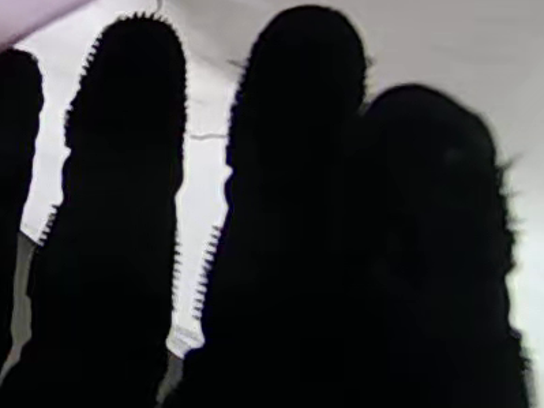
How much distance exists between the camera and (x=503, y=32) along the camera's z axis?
0.503 feet

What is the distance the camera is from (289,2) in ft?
0.571

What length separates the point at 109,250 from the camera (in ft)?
0.437

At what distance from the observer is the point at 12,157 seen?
14.0cm

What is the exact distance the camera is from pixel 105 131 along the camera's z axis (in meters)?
0.143

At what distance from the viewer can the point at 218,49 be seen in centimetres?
19.9

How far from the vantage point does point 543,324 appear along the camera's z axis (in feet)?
0.689

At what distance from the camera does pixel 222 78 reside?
207 millimetres
